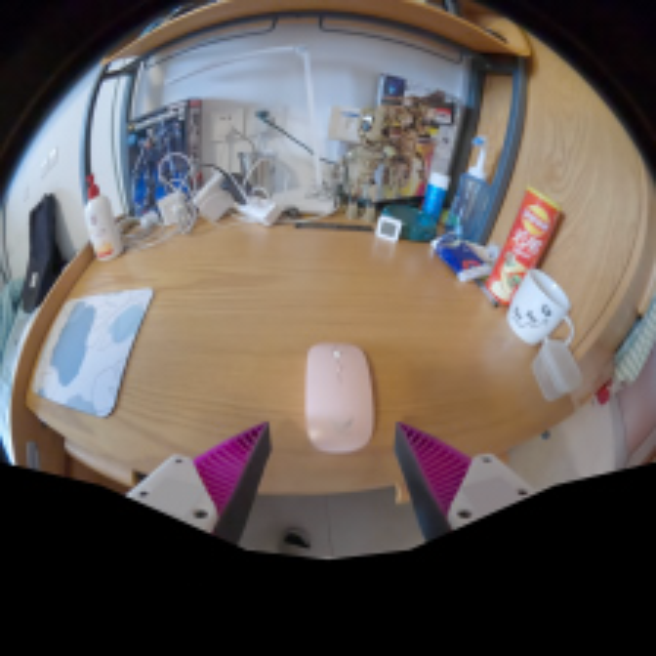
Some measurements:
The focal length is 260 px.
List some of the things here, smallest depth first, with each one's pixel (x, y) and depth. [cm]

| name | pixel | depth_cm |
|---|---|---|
| pink computer mouse | [338, 393] | 22.5 |
| white mug | [540, 303] | 26.7 |
| red chip canister | [513, 282] | 33.7 |
| white power strip | [265, 212] | 44.2 |
| small white digital clock | [388, 229] | 46.0 |
| blue white bottle | [437, 188] | 48.4 |
| white desk lamp | [308, 203] | 52.1 |

